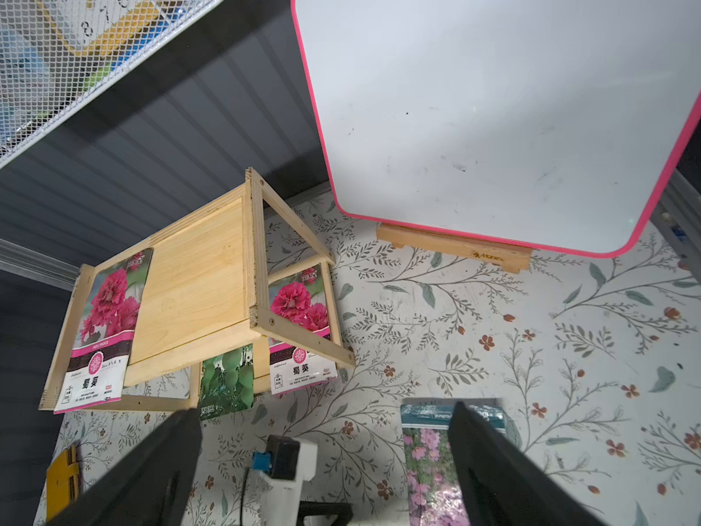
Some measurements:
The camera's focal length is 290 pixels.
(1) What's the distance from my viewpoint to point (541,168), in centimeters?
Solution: ~31.3 centimeters
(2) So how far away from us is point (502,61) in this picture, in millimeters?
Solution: ~274 millimeters
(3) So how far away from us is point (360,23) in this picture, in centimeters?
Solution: ~30.9 centimeters
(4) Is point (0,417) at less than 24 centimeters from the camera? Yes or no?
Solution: No
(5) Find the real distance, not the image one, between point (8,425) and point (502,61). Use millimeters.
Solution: ~1055 millimeters
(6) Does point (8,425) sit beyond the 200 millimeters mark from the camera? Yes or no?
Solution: Yes
